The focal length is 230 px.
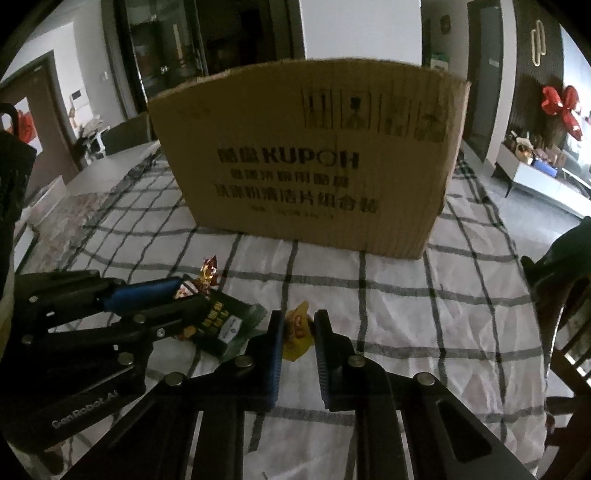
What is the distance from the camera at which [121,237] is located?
25.9 centimetres

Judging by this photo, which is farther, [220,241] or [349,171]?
[220,241]

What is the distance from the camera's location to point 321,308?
16.3 centimetres

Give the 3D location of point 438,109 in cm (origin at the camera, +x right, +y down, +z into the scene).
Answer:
(7.5, -7.0, 9.1)

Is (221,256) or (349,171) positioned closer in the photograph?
(349,171)

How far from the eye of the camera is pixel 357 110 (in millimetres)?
109

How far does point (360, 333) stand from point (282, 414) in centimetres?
7.6

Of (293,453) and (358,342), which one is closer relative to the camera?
(293,453)

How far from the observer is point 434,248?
189mm

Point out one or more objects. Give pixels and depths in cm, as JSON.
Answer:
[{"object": "yellow snack pouch", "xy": [297, 331], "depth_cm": 11.4}, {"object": "green packet", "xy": [220, 326], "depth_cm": 14.8}]

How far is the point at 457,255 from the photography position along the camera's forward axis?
179 millimetres

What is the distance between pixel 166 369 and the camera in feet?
0.44

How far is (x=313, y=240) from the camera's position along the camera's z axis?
201 millimetres

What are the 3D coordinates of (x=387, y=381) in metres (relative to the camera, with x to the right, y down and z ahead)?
(0.031, 0.046, 0.062)

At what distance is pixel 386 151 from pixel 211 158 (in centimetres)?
12.7

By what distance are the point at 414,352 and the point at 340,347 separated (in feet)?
0.27

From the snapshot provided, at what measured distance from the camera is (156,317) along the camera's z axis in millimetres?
93

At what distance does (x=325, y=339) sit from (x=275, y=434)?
0.08 m
